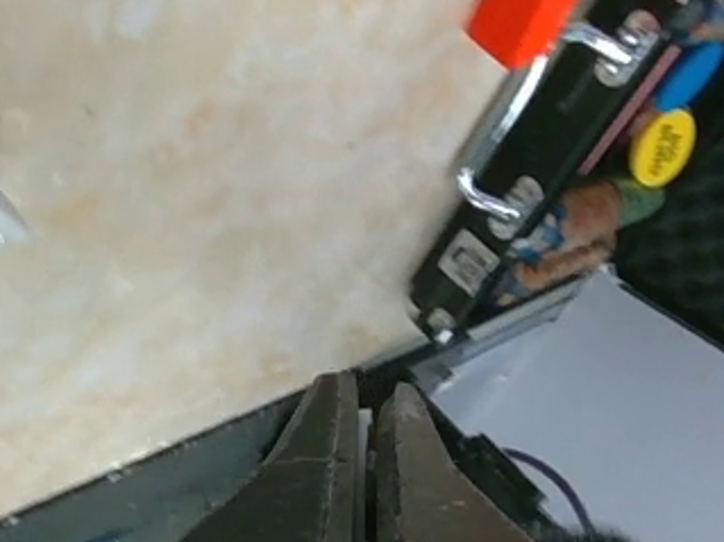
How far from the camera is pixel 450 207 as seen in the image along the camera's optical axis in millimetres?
520

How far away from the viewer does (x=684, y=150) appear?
619mm

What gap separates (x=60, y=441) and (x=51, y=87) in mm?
189

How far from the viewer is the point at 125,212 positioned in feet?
1.026

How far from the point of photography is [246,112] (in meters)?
0.320

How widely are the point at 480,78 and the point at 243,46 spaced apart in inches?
6.45

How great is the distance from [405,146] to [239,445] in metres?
0.212

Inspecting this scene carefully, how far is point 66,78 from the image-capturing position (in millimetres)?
251

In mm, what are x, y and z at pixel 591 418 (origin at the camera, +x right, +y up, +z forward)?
(215, -138, 919)

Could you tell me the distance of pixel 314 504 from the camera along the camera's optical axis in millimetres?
94

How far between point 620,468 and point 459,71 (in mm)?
599

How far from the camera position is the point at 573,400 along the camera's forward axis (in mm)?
926

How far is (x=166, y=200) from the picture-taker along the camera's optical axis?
32.5 cm

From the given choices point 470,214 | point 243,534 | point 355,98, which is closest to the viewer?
point 243,534

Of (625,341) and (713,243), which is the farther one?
(625,341)

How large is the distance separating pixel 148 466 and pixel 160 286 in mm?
146

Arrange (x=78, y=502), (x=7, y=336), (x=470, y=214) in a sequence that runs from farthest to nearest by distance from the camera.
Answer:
(x=470, y=214) > (x=78, y=502) > (x=7, y=336)

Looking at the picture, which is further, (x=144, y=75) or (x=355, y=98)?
(x=355, y=98)

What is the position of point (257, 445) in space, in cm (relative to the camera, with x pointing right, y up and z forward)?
(-6.1, -10.2, 57.0)

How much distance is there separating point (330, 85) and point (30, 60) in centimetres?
12.8

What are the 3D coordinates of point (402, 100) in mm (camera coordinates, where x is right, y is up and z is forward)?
(16, 68, 394)

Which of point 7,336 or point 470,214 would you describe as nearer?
point 7,336

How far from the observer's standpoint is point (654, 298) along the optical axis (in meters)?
0.719
